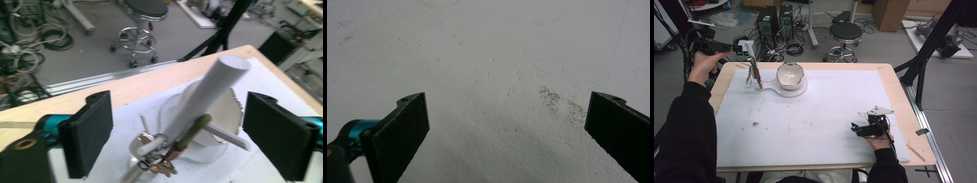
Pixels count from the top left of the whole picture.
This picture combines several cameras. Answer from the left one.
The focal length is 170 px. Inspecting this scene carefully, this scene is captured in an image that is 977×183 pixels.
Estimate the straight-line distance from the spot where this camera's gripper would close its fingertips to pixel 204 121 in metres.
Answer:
0.045

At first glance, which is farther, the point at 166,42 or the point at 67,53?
the point at 166,42

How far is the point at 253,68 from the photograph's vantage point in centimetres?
62.8

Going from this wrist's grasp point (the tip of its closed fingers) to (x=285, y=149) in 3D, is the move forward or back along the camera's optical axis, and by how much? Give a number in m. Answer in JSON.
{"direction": "back", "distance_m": 0.045}

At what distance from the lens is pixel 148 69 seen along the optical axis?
1353 millimetres

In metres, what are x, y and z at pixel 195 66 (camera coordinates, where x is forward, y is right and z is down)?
(0.555, 0.113, -0.086)

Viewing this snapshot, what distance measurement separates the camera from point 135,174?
9.10 inches

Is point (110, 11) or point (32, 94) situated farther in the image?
point (110, 11)

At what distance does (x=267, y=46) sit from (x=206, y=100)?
2287mm

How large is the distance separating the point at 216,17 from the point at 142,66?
58.19 inches

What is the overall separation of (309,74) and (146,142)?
2879mm

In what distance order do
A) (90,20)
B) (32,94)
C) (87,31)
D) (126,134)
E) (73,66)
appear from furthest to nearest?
(90,20), (87,31), (73,66), (32,94), (126,134)

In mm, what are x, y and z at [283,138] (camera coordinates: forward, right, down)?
(70, 52, 20)

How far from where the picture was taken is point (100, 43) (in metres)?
1.379

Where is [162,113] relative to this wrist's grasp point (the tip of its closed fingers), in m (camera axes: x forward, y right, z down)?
(0.252, -0.009, 0.040)

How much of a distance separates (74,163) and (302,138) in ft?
0.292

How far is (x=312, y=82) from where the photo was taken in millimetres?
2101

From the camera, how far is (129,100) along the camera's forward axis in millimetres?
392

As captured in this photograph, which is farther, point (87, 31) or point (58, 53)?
point (87, 31)

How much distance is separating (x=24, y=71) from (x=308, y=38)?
407.6 cm

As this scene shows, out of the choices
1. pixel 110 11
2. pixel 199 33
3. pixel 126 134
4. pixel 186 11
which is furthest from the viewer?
pixel 186 11

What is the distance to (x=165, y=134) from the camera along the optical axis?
187 mm

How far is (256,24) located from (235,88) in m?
2.947

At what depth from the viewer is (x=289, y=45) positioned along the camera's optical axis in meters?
1.808

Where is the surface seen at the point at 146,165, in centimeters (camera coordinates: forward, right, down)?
(20.1, -1.8, 9.1)

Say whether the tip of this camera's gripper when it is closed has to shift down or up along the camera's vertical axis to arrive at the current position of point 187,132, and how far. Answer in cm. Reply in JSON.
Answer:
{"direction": "down", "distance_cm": 3.1}

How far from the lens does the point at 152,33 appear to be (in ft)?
5.617
